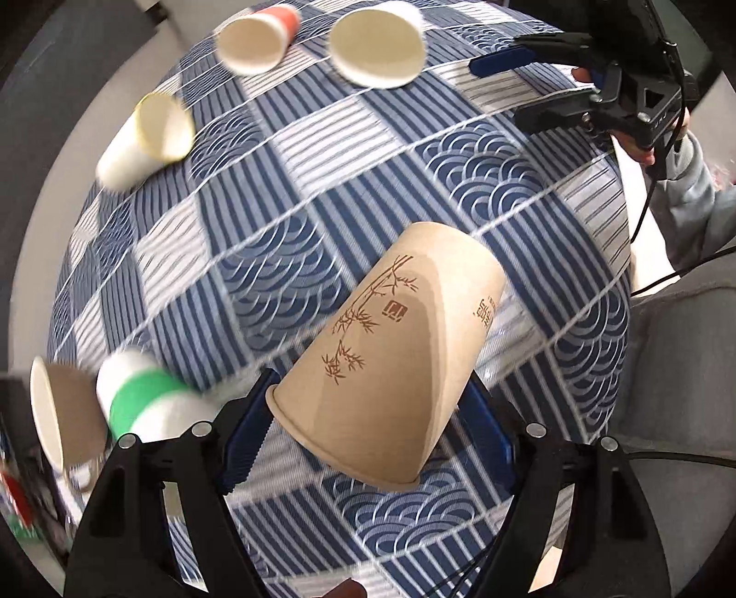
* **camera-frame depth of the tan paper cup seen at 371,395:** 0.077 metres
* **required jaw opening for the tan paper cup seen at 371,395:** 0.052 metres
